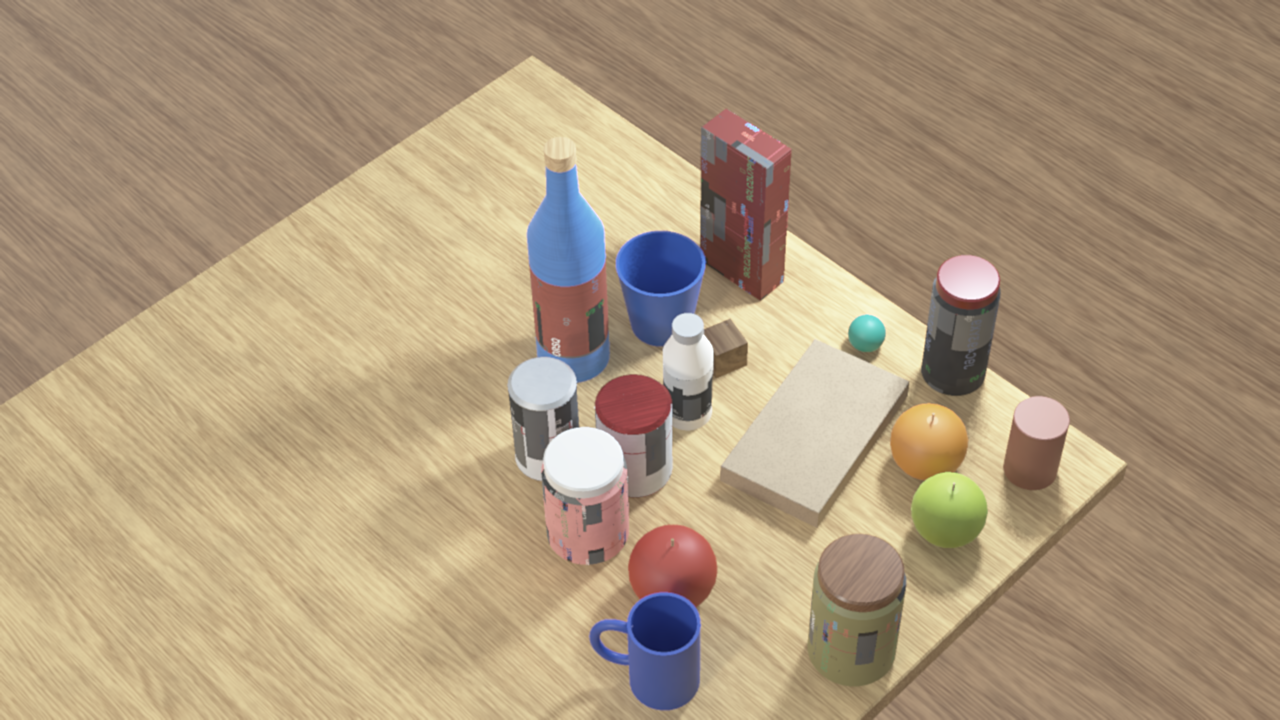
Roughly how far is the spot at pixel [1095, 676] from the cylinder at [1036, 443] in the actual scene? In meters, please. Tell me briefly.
1.00 m
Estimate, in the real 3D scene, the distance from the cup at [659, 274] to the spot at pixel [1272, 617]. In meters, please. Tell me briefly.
Somewhere around 1.25 m.
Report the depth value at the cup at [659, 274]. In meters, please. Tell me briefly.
Approximately 2.10 m.
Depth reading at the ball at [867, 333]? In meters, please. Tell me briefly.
Roughly 2.04 m.
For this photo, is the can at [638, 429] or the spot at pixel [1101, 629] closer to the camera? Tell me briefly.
The nearer one is the can at [638, 429].
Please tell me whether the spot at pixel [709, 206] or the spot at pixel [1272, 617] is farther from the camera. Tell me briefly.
The spot at pixel [1272, 617] is further away.
